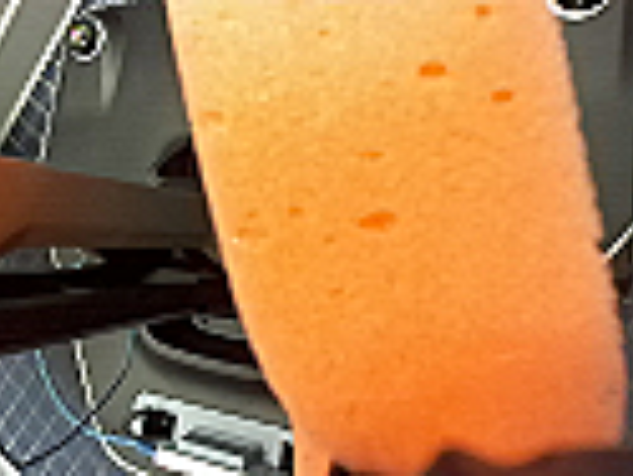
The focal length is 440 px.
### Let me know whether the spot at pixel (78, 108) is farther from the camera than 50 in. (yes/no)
No.

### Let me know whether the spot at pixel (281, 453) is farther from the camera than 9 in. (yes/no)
Yes.

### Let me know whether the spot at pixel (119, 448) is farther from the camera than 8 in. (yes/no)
Yes.

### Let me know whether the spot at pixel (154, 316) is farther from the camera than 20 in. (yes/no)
No.

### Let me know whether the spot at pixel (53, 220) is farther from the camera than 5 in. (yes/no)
Yes.

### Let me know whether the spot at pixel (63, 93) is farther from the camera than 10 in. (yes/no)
Yes.

